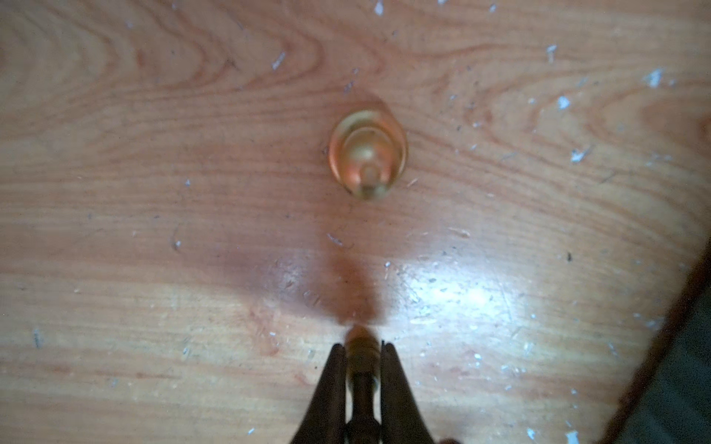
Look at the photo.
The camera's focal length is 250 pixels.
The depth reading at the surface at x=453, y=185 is 3.4 inches.
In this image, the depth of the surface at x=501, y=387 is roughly 4.5 inches.
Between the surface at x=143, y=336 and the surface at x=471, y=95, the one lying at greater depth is the surface at x=143, y=336.
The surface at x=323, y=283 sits 3.9 inches from the camera.
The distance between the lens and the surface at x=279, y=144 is 3.3 inches.
